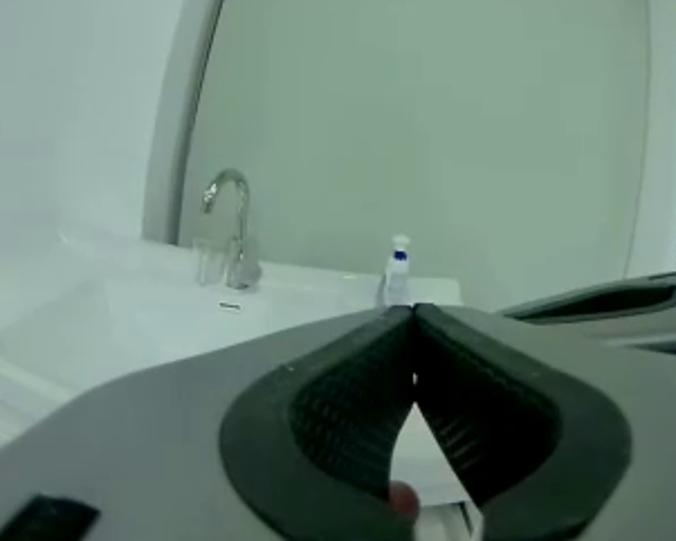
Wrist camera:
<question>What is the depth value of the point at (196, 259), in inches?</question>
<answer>About 29.5 inches.</answer>
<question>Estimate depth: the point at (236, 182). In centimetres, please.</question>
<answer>About 64.0 centimetres.</answer>
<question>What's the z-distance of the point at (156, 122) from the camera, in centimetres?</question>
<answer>About 71.6 centimetres.</answer>
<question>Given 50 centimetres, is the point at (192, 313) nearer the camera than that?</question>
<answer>Nope.</answer>
